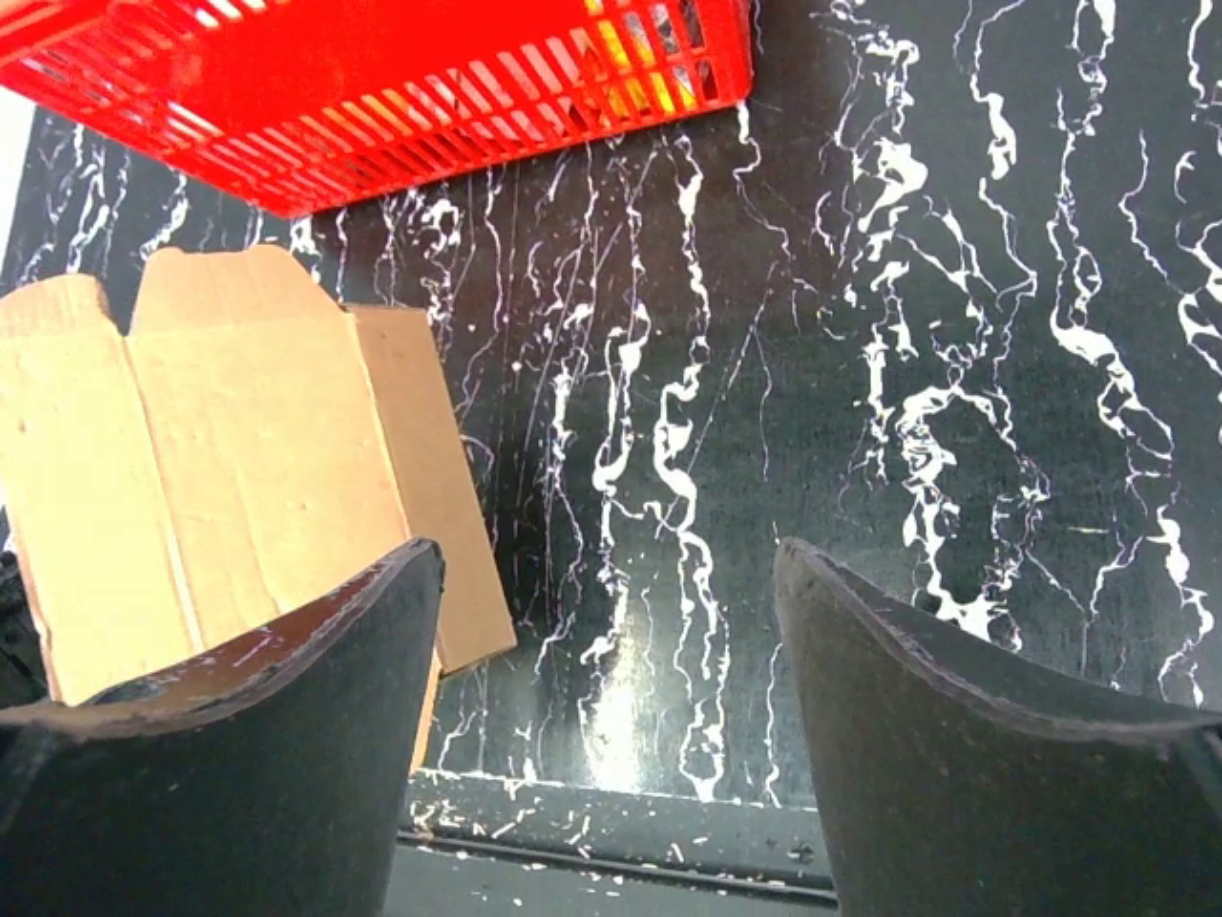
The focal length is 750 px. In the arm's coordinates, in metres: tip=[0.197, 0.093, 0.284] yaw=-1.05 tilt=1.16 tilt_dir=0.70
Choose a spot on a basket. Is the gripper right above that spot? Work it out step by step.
Basket: at (302, 106)
Going straight down, the gripper lands at: (819, 623)
Offset right in the image ≈ -0.259 m
Offset up in the image ≈ 0.306 m
Image right, in the arm's axes = (cos(yaw), sin(yaw)) = (cos(-1.05), sin(-1.05)) = (0.498, -0.867)
Image up, in the arm's axes = (-sin(yaw), cos(yaw)) = (0.867, 0.498)
Move = offset right × image right + offset up × image up = -0.259 × (0.498, -0.867) + 0.306 × (0.867, 0.498) = (0.136, 0.377) m
Goal = tip + move = (0.197, 0.093) + (0.136, 0.377) = (0.333, 0.470) m
Distance to move = √(0.136² + 0.377²) = 0.401 m
Lined up (within 0.02 m)? 0.401 ≥ 0.02, so no
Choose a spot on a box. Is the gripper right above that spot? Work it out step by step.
Box: at (205, 467)
Going straight down, the gripper lands at: (819, 623)
Offset right in the image ≈ -0.203 m
Offset up in the image ≈ 0.058 m
Image right, in the arm's axes = (cos(yaw), sin(yaw)) = (cos(-1.05), sin(-1.05)) = (0.498, -0.867)
Image up, in the arm's axes = (-sin(yaw), cos(yaw)) = (0.867, 0.498)
Move = offset right × image right + offset up × image up = -0.203 × (0.498, -0.867) + 0.058 × (0.867, 0.498) = (-0.051, 0.205) m
Goal = tip + move = (0.197, 0.093) + (-0.051, 0.205) = (0.146, 0.298) m
Distance to move = √((-0.051)² + 0.205²) = 0.211 m
Lined up (within 0.02 m)? 0.211 ≥ 0.02, so no
